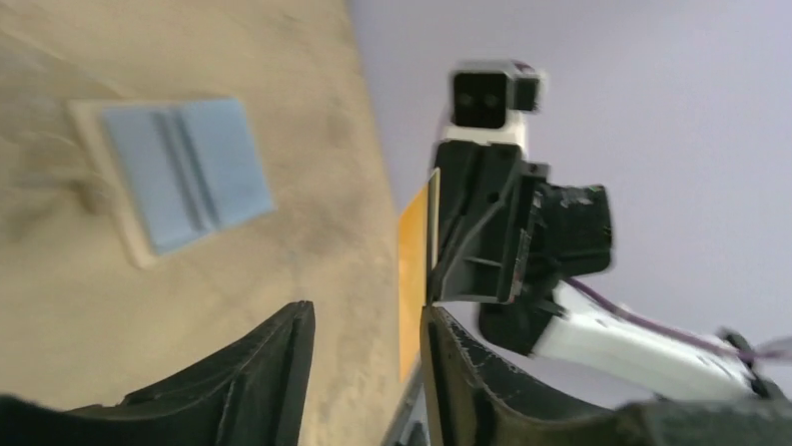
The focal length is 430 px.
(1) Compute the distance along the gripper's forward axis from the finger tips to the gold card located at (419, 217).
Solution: Depth-wise, along the approach, the gold card located at (419, 217) lies in front of the fingers by 1.9 inches.
